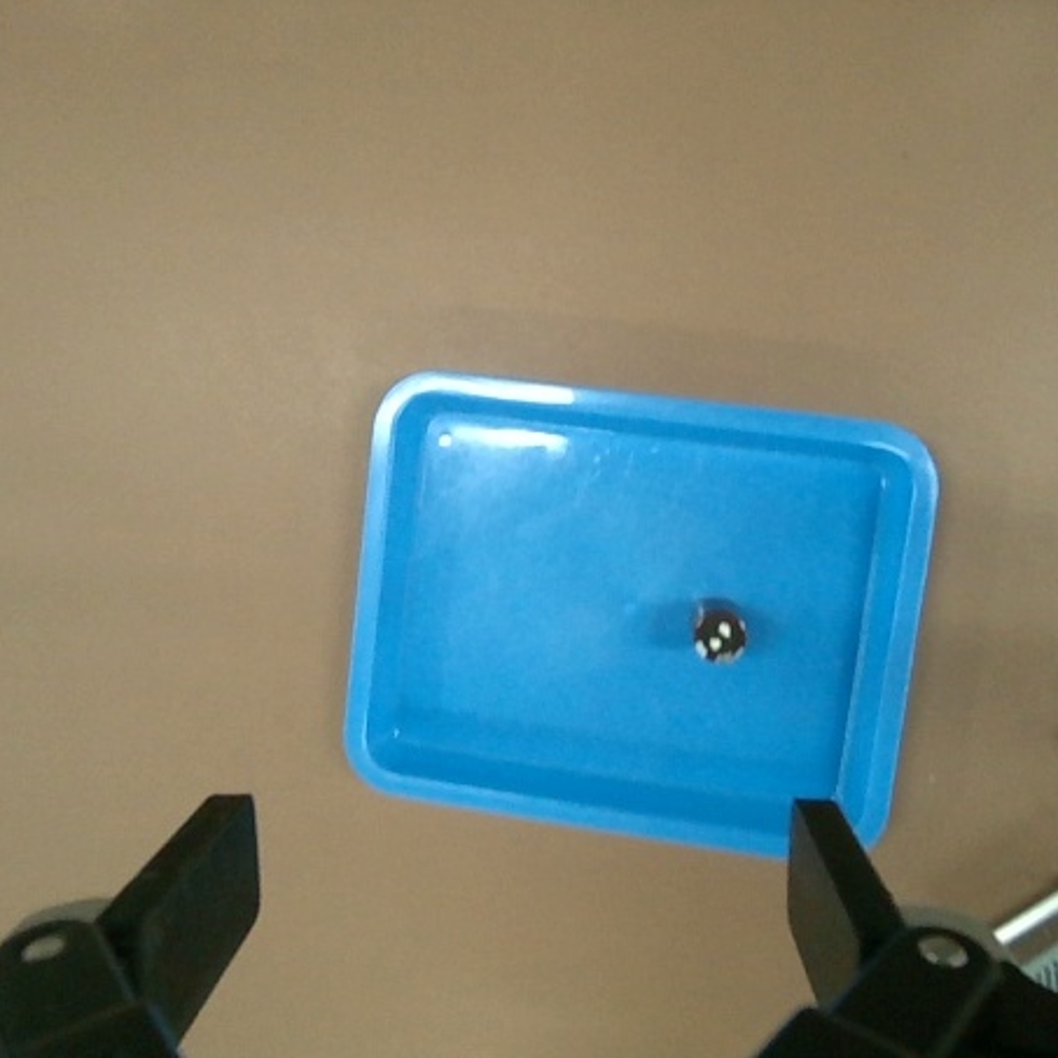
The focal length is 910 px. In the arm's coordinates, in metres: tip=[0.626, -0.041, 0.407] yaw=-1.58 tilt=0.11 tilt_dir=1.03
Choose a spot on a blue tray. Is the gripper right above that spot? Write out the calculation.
Blue tray: pixel (554, 526)
Where the gripper would land: (623, 583)
Offset right in the picture: about -0.043 m
Offset up in the picture: about 0.036 m
Picture right, in the arm's axes = (cos(yaw), sin(yaw)) = (cos(-1.58), sin(-1.58)) = (-0.009, -1.000)
Picture up, in the arm's axes = (-sin(yaw), cos(yaw)) = (1.000, -0.009)
Move = offset right * picture right + offset up * picture up = -0.043 * (-0.009, -1.000) + 0.036 * (1.000, -0.009) = (0.036, 0.043) m
Goal = tip + move = (0.626, -0.041) + (0.036, 0.043) = (0.662, 0.002) m
Distance to move = sqrt(0.036^2 + 0.043^2) = 0.056 m
Lined up (within 0.02 m)? 0.056 >= 0.02, so no
